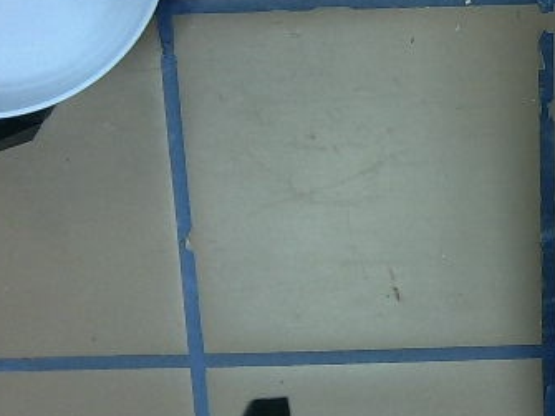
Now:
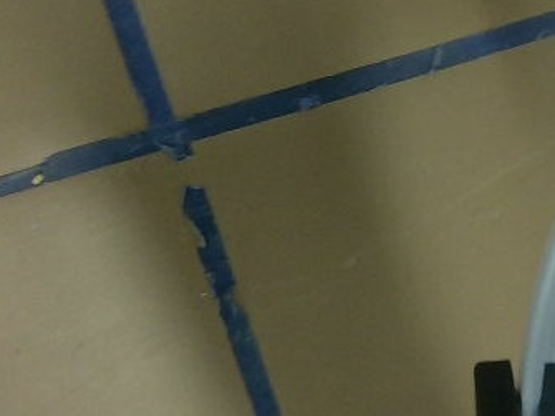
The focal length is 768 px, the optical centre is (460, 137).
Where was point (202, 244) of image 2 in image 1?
[542, 68]
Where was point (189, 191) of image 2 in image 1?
[545, 33]
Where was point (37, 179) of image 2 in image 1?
[467, 1]
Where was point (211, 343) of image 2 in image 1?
[527, 133]
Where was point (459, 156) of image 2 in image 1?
out of view
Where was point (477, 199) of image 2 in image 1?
out of view
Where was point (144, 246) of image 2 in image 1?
[510, 59]
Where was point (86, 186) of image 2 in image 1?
[491, 14]
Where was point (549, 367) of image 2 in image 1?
on the gripper
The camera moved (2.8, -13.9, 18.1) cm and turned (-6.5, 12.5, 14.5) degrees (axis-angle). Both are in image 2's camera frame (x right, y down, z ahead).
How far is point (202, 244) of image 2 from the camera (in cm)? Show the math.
Match in image 1: (542, 68)
Lens distortion: small
Corrected for the turn = (542, 68) rotated by (6.5, -12.5, -14.5) degrees = (344, -18)
Shift in y = -18 − 244 = -262 px
Pixels from centre = -18 − 137 = -155 px
Depth = (focal length × move down − pixels from centre × move ahead) / shift = (768 × (-13.9) − (-155) × 18.1) / (-262) = (-10675.2 − (-2805.5)) / (-262) = -7869.7 / (-262) = 30.0 cm
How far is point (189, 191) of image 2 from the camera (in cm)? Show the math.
Match in image 1: (545, 33)
Lens distortion: small
Corrected for the turn = (545, 33) rotated by (6.5, -12.5, -14.5) degrees = (338, -55)
Shift in y = -55 − 191 = -246 px
Pixels from centre = -55 − 137 = -192 px
Depth = (focal length × move down − pixels from centre × move ahead) / shift = (768 × (-13.9) − (-192) × 18.1) / (-246) = (-10675.2 − (-3475.2)) / (-246) = -7200 / (-246) = 29.3 cm
